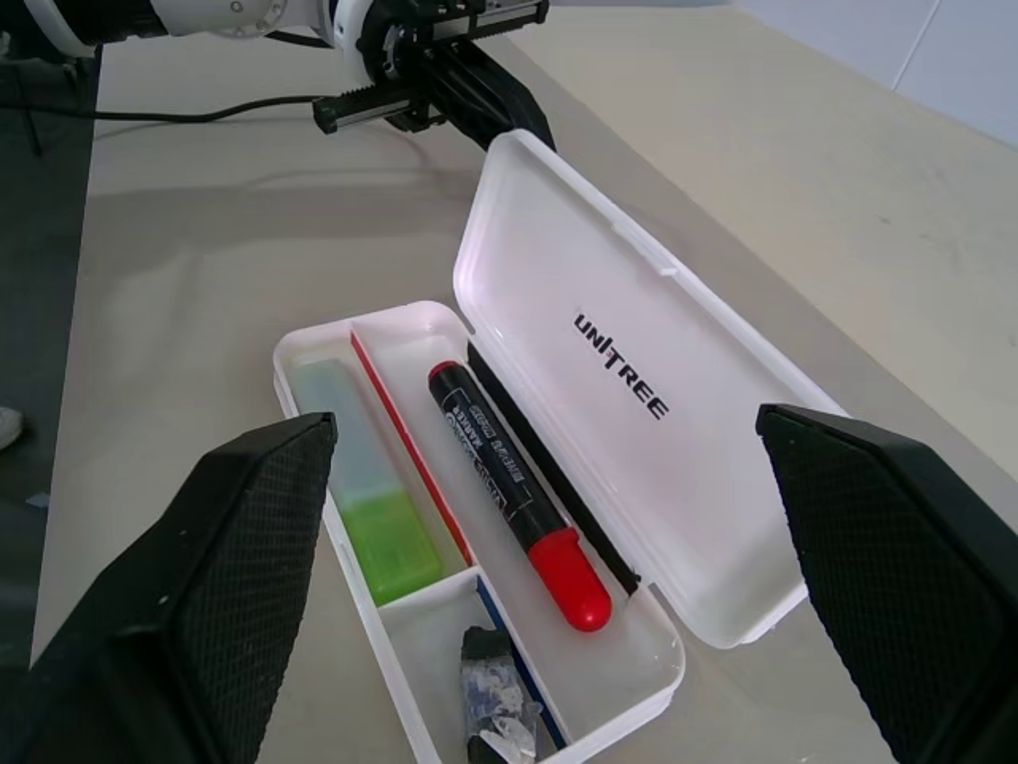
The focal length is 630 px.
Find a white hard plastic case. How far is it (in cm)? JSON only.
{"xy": [641, 381], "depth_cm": 22.0}
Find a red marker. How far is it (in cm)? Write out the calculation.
Position in the image: (549, 541)
Edges: (500, 508), (538, 485)
Size in pixels = √((538 − 500)² + (508 − 485)²) = 44 px
Physical size ≈ 1.6 cm
Depth = focal length × physical size ÷ size in pixels = 630 × 1.6 ÷ 44 = 22.9 cm
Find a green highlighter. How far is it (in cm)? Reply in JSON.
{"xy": [393, 548], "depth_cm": 20.8}
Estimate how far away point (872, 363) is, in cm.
32.8
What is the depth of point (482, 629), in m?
0.192
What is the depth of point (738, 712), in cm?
19.2
